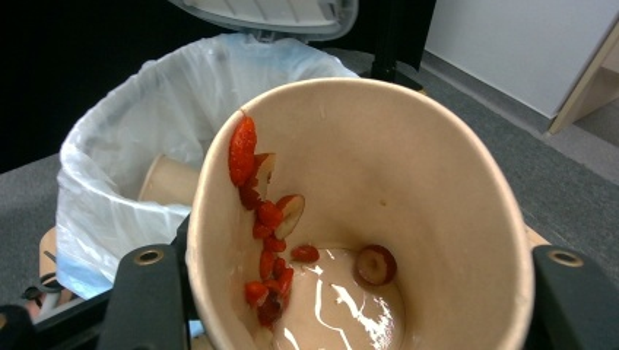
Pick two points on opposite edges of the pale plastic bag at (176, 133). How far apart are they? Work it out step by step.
True size ≈ 24.3 cm
Edges: (57, 239), (282, 40)
Size in the image = √((282 − 57)² + (239 − 40)²) = 300 px
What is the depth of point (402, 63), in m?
1.827
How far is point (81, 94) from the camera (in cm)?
113.8
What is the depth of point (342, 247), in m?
0.167
